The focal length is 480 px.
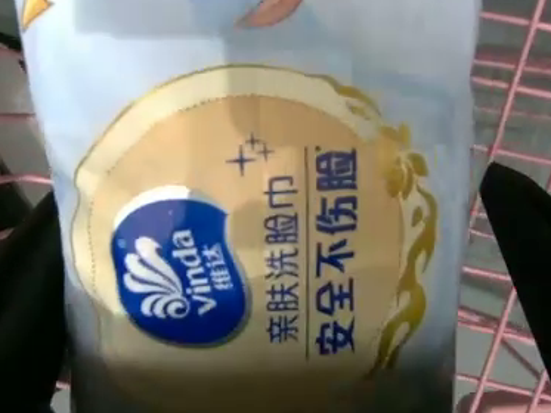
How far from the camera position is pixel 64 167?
81mm

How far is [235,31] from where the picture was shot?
2.96 inches

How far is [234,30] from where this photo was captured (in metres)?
0.075

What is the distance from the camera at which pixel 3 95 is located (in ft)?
1.931

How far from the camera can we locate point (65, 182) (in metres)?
0.081

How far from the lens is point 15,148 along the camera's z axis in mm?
601
